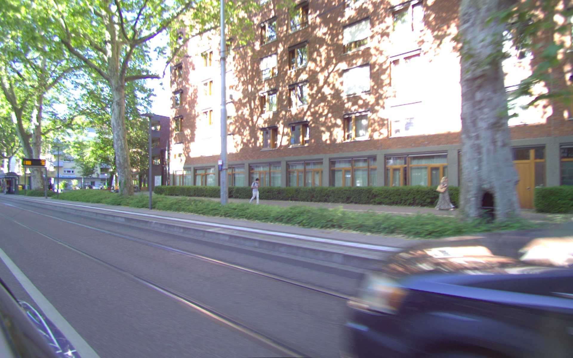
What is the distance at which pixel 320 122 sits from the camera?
72.3ft

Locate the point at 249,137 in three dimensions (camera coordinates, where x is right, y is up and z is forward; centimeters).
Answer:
(-291, 353, 2712)

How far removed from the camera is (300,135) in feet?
76.4

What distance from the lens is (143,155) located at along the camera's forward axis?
50.3m

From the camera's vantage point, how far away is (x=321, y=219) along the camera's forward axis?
26.8 ft

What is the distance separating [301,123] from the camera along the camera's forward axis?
911 inches

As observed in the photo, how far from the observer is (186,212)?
12561mm

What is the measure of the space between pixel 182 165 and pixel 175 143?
296 cm

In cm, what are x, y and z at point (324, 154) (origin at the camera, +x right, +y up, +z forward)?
(310, 164, 2183)

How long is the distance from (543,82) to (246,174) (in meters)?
23.9

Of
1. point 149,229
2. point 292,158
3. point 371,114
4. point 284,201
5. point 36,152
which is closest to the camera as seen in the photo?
point 149,229

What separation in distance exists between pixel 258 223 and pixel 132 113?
36606mm

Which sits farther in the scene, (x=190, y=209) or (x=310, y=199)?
(x=310, y=199)

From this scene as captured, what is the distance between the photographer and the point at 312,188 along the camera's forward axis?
20575 millimetres

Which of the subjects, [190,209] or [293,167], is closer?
[190,209]

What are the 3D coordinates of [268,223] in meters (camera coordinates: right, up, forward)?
(-0.43, -1.38, 9.17)

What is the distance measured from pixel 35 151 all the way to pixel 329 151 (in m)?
32.7

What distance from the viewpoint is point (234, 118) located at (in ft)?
93.9

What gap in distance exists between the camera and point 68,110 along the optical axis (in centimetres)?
4477

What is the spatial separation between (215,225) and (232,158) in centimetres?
2030

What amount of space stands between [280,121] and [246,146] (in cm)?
452

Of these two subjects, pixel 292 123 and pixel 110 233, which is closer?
pixel 110 233

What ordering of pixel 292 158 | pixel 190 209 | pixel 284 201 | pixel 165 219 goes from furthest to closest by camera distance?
pixel 292 158, pixel 284 201, pixel 190 209, pixel 165 219
